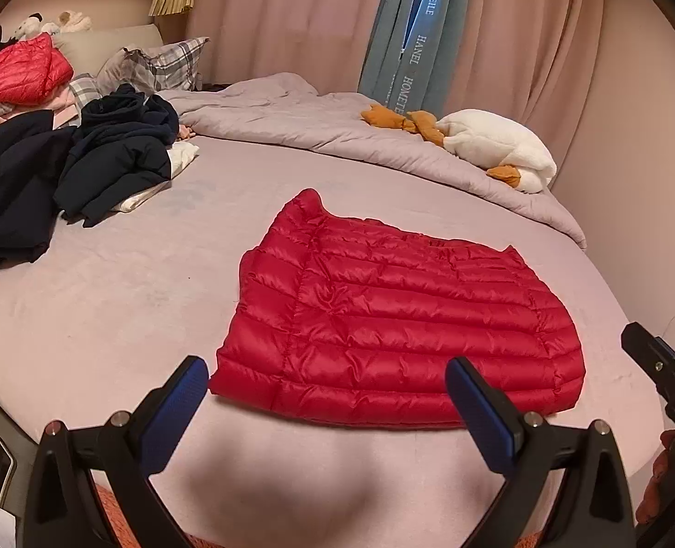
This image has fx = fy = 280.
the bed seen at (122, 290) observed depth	28 centimeters
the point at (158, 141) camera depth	45 centimeters
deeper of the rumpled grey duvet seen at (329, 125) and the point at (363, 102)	the point at (363, 102)
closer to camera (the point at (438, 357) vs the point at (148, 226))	the point at (438, 357)
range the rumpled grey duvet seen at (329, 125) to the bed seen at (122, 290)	74 centimeters
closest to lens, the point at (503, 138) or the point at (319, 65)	the point at (503, 138)
